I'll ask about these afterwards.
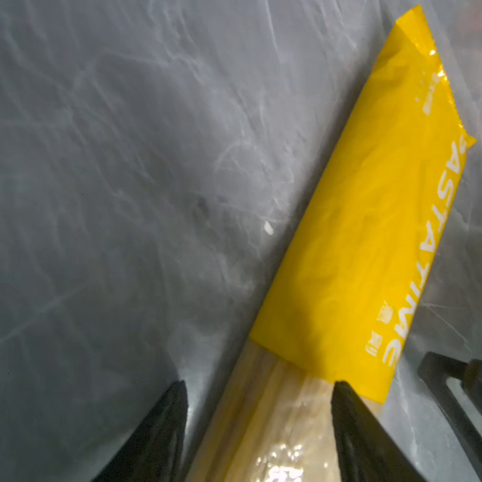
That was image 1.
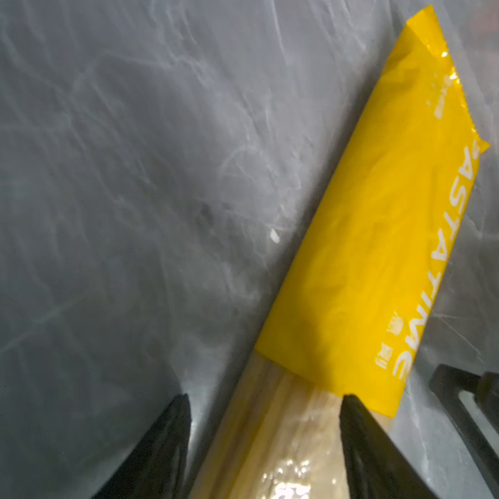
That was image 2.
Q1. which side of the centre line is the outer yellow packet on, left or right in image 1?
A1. right

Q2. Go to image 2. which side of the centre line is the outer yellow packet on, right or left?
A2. right

